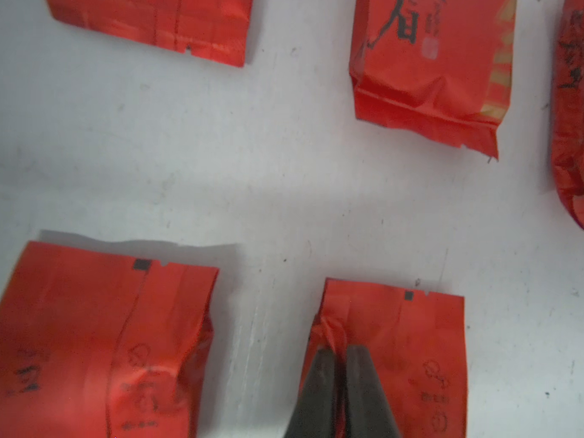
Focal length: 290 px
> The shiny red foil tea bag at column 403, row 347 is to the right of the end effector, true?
yep
